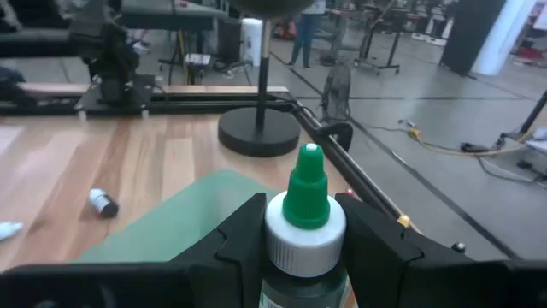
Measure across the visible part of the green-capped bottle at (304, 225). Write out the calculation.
Real size: about 2.5 cm
Endpoints: (266, 225), (344, 225)
Size in the image = 344 - 266 = 78 px
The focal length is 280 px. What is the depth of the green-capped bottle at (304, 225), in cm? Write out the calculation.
Depth = focal length * real size / size in the image = 280 * 2.5 / 78 = 9.0 cm
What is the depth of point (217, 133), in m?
0.523
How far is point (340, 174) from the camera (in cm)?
44.9
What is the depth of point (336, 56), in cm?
462.6
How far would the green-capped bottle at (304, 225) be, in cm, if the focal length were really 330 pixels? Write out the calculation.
Depth = focal length * real size / size in the image = 330 * 2.5 / 78 = 10.6 cm
